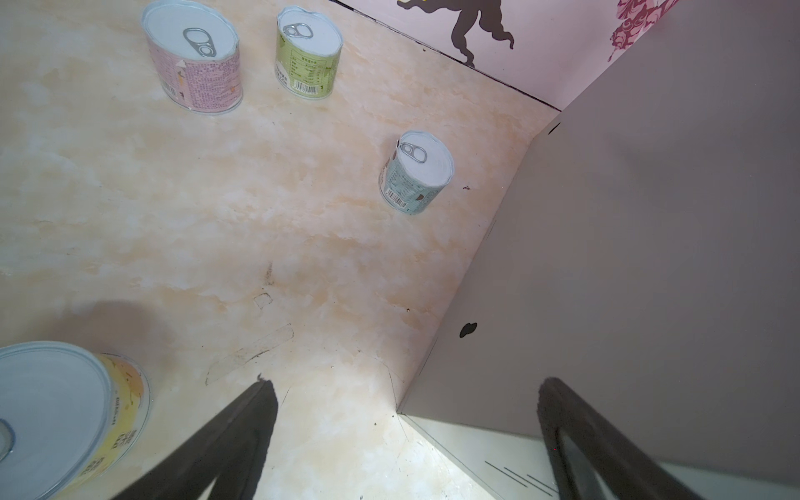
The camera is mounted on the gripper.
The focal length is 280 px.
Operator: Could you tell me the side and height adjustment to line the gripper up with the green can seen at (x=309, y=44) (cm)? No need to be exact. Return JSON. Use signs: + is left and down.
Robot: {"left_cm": 10, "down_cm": -13}
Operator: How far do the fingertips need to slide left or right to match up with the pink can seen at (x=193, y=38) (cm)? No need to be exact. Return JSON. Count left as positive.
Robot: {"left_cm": 19}
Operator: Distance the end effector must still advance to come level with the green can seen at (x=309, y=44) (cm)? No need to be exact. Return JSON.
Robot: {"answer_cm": 32}
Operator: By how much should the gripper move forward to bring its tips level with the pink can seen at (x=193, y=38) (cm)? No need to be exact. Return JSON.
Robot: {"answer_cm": 25}
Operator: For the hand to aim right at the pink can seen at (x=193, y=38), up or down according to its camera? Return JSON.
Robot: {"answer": "up"}
